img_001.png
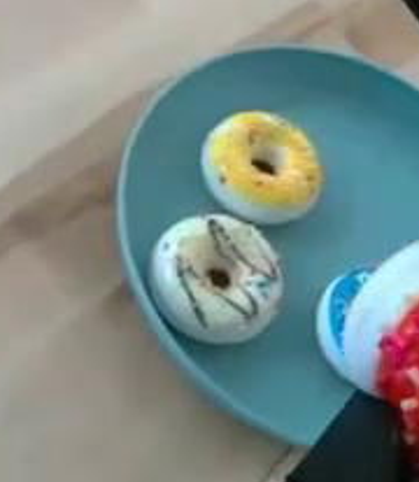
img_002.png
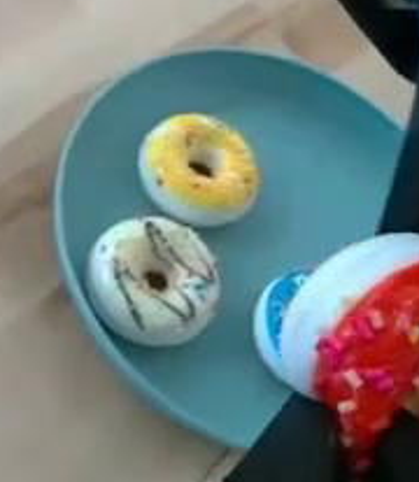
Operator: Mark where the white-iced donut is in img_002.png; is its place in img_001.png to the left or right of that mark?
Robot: right
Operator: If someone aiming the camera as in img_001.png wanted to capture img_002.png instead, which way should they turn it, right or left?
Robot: right
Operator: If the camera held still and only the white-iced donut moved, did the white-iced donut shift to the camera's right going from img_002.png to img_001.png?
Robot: yes
